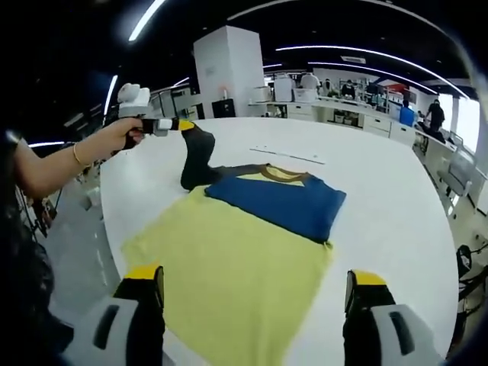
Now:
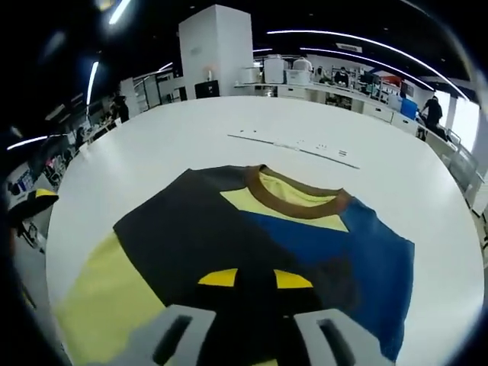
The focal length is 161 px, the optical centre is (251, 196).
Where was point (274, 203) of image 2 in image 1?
[272, 177]
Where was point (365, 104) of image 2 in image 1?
[365, 117]
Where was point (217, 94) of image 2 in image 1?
[233, 112]
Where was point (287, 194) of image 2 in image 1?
[278, 174]
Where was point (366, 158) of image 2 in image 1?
[332, 158]
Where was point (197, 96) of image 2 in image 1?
[215, 114]
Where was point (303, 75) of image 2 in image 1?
[309, 93]
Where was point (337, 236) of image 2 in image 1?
[298, 188]
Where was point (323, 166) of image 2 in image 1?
[300, 163]
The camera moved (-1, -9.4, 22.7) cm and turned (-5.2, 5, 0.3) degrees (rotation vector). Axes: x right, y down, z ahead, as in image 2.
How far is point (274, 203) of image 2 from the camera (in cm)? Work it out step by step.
Same point in image 1: (272, 177)
Lens distortion: small
With the camera's turn undone = (272, 177) rotated by (5.2, -5, -0.3) degrees = (258, 162)
Parallax in y = 162 - 203 = -41 px
Pixels from centre = 162 - 196 = -34 px
Depth = (focal length * move down - pixels from centre * move ahead) / parallax = (161 * (-9.4) - (-34) * 22.7) / (-41) = (-1513.4 - (-771.8)) / (-41) = -741.6 / (-41) = 18.1 cm
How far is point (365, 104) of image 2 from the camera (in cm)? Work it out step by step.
Same point in image 1: (365, 117)
Lens distortion: too large to triangulate
Depth by eye: about 137.2 cm
